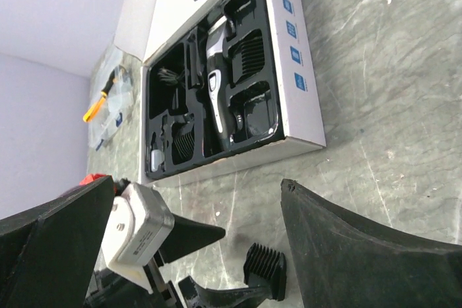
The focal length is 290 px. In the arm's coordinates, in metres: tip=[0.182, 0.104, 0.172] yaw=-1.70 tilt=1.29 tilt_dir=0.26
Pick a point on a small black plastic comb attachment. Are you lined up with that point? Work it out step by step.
Small black plastic comb attachment: pixel (265, 260)
Where the gripper would land if lowered vertically: (352, 195)
Error right in the image ≈ -0.095 m
Error up in the image ≈ -0.063 m
Image right, in the arm's axes = (cos(yaw), sin(yaw)) = (cos(-1.70), sin(-1.70)) = (-0.129, -0.992)
Image up, in the arm's axes = (-sin(yaw), cos(yaw)) = (0.992, -0.129)
Move = error right × image right + error up × image up = -0.095 × (-0.129, -0.992) + (-0.063) × (0.992, -0.129) = (-0.050, 0.102) m
New position = tip + move = (0.182, 0.104) + (-0.050, 0.102) = (0.132, 0.206) m
Length of the move = √((-0.050)² + 0.102²) = 0.114 m
Lined up (within 0.02 m)? 0.114 ≥ 0.02, so no
